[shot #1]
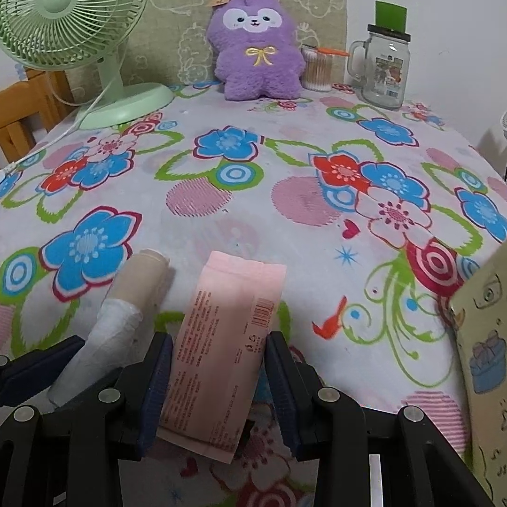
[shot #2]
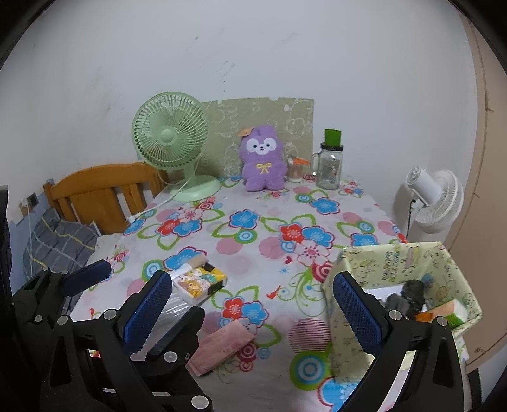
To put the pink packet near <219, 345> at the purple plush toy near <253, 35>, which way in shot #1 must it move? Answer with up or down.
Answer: Up.
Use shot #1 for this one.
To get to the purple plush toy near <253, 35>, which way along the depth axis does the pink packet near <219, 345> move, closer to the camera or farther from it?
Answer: Farther.
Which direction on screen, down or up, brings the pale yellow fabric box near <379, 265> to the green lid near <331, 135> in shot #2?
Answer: Up.
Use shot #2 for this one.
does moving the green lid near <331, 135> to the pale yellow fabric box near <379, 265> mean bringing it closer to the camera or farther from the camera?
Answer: Closer.
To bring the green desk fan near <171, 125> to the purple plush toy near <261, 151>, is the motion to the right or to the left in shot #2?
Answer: Right.
